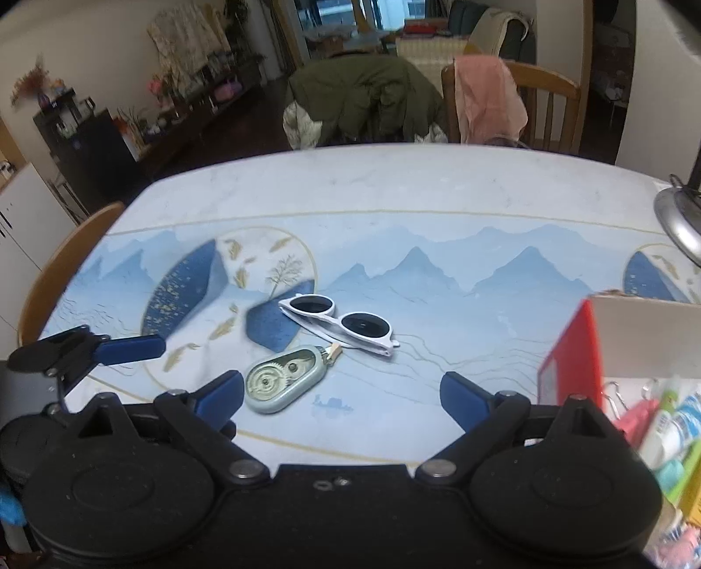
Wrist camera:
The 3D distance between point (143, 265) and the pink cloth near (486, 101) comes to 101 centimeters.
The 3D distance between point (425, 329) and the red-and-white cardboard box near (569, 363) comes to 14 centimeters.
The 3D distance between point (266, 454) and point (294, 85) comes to 118 centimeters.
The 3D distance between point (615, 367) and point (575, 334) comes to 10 centimeters.
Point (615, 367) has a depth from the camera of 20 centimeters.
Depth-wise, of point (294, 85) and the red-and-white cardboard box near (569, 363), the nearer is the red-and-white cardboard box near (569, 363).
